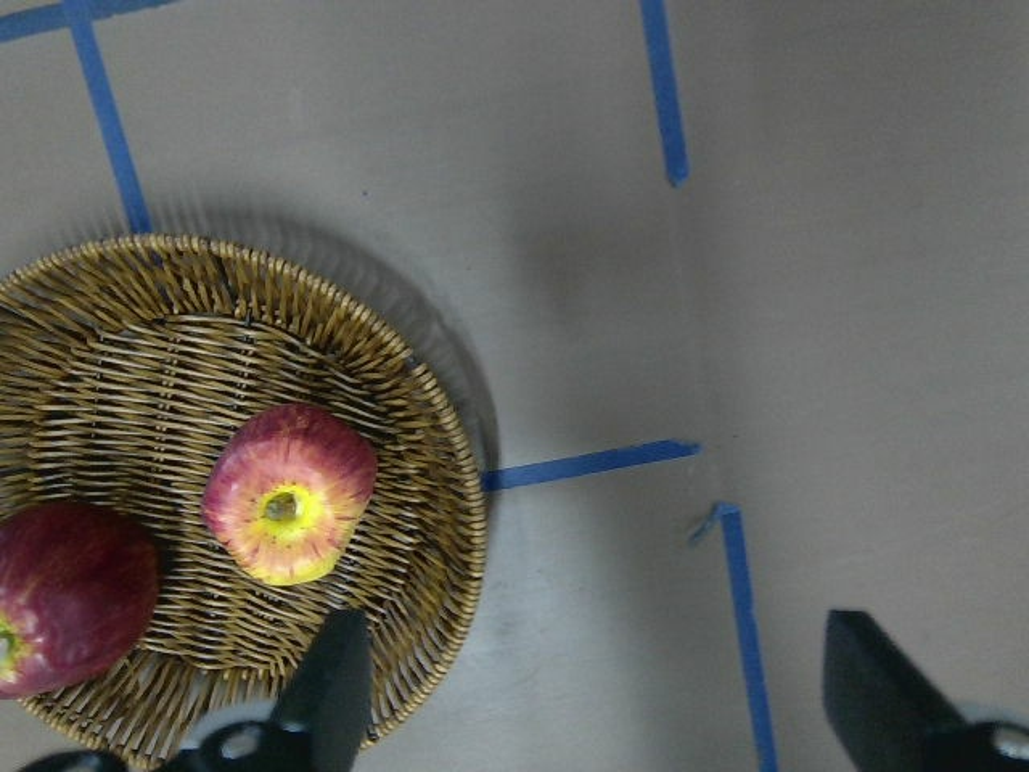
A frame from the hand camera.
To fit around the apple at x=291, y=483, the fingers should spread 5.8 cm.
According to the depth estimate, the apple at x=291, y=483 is 28.5 cm from the camera.
